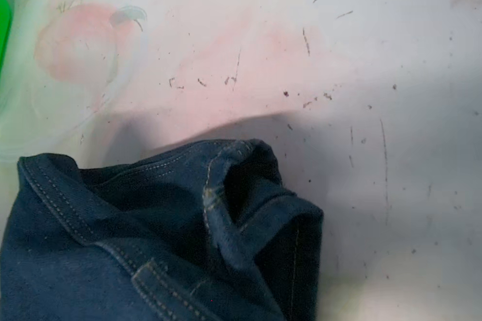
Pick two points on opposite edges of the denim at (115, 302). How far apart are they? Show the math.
True size: about 18.1 cm
Edge pixels: (0, 294), (314, 318)
Apparent size = sqrt((314 - 0)^2 + (318 - 294)^2) = 315 px
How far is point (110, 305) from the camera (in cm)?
15.0
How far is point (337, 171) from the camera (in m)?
0.175
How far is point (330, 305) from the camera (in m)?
0.166
